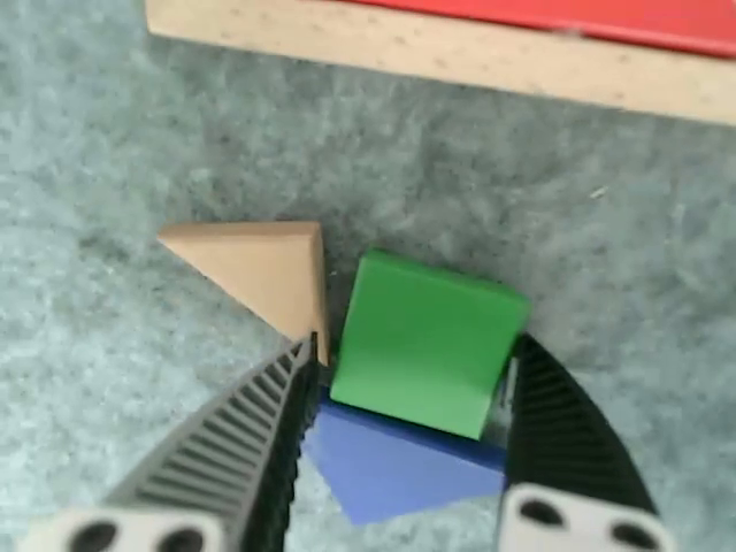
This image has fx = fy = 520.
Q: Is the green square small enough across to fit a 70 millimeters opening?
1) No
2) Yes
A: 2)
Q: What depth would a depth sensor at the camera report for the large yellow triangle?
1) 67 millimeters
2) 111 millimeters
A: 2)
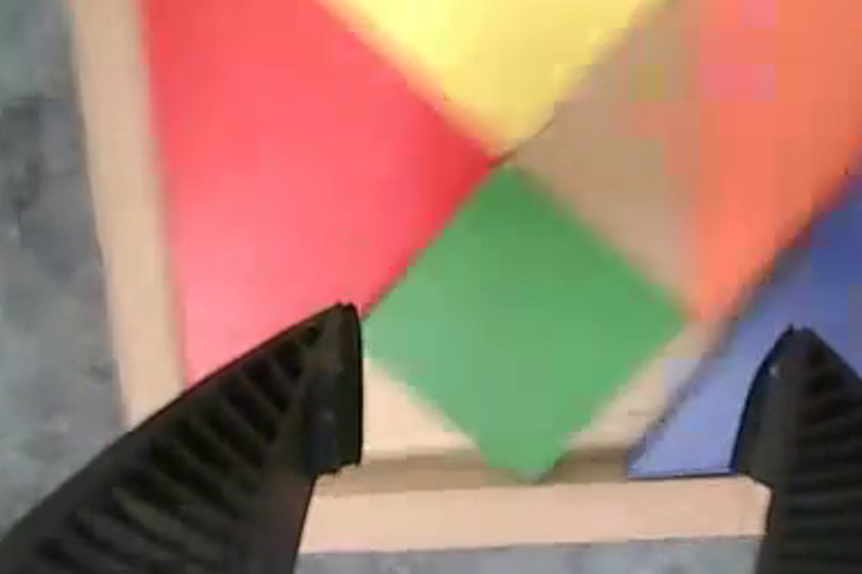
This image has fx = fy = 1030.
Q: What depth would a depth sensor at the camera report for the red triangle at column 311, row 173?
1) 148 millimeters
2) 263 millimeters
A: 1)
